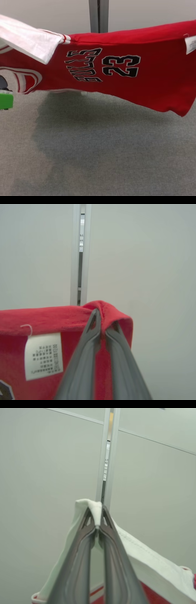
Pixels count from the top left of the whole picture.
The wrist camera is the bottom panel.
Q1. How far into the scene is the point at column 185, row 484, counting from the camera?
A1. approximately 89.8 cm

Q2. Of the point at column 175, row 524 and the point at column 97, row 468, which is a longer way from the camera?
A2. the point at column 175, row 524

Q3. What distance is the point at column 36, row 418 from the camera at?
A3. approximately 60.3 cm

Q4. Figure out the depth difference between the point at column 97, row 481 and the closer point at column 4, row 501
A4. approximately 14.0 cm

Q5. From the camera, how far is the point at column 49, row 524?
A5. approximately 62.8 cm

